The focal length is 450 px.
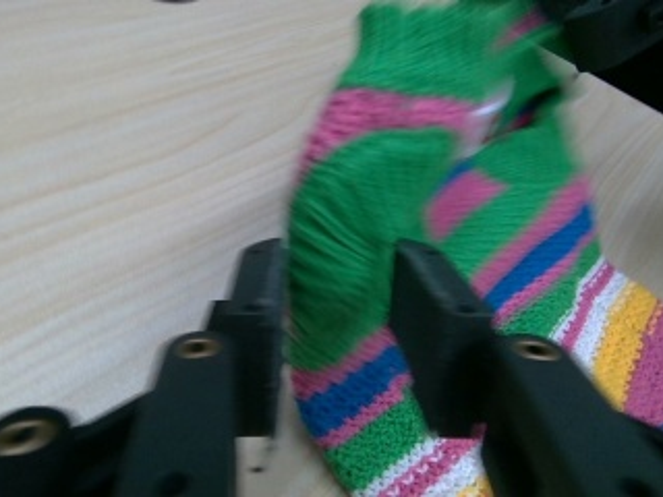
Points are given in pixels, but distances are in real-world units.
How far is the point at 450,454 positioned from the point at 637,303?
0.399 feet

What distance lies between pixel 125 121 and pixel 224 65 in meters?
0.078

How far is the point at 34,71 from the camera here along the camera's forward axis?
0.701 ft

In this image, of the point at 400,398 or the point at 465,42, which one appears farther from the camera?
the point at 465,42

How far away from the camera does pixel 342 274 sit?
0.119 m

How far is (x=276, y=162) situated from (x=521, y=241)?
0.114 metres

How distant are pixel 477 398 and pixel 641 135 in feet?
1.098

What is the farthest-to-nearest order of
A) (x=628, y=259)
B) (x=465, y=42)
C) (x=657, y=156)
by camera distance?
(x=657, y=156), (x=628, y=259), (x=465, y=42)

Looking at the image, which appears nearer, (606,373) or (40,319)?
(40,319)

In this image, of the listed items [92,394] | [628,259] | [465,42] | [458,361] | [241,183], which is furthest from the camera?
[628,259]

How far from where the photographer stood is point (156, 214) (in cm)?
17.7

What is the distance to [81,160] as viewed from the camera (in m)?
0.185

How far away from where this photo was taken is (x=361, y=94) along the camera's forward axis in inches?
5.66

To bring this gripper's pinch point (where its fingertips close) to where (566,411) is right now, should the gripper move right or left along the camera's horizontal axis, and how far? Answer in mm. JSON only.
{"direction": "right", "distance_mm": 28}

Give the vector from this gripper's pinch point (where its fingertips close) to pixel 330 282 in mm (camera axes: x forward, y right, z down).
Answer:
(4, -2, 1)

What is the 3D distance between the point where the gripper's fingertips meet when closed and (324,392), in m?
0.038

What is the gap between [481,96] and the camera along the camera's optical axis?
16.8cm

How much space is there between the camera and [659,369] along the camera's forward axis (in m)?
0.182

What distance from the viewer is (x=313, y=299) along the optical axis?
0.119 m

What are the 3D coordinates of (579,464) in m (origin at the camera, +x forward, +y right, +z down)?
(0.050, 0.026, 0.023)

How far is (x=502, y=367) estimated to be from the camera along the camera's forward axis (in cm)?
6.9

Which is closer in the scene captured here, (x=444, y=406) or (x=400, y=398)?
(x=444, y=406)

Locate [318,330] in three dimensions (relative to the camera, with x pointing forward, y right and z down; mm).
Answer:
(123, -4, 22)

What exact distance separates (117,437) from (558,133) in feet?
0.687

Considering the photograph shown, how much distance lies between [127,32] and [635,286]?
11.71 inches

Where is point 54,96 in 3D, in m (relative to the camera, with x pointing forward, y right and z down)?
(0.206, -0.134, -0.074)

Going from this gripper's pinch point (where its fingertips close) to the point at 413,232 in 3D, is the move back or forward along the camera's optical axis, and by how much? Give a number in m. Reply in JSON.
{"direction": "forward", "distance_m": 0.026}
